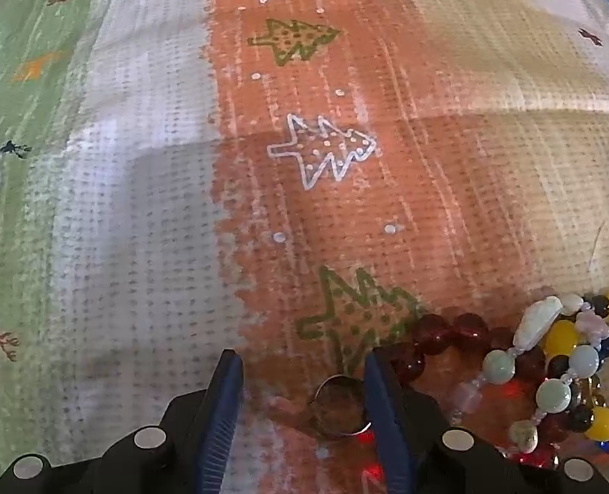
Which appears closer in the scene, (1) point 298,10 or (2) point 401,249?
(2) point 401,249

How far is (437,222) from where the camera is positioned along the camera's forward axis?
146 mm

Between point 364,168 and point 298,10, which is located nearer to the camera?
point 364,168

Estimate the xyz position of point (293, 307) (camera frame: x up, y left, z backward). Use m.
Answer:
(-0.019, 0.004, -0.130)

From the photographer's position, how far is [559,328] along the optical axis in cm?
11.8

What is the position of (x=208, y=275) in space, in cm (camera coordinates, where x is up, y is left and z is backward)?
(-0.9, 3.1, -13.2)

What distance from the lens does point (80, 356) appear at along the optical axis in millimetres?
117

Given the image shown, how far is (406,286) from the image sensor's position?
0.136m

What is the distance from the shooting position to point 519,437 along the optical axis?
0.350 ft

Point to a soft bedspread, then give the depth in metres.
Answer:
[134,222], 0.139 metres

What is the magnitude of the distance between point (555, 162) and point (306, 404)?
144 millimetres

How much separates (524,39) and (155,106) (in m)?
0.197

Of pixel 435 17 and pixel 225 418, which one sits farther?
pixel 435 17

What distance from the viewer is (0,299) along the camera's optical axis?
0.122 meters

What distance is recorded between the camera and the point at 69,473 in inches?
2.59

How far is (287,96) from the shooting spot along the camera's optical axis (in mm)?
167

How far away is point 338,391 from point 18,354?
0.109 meters
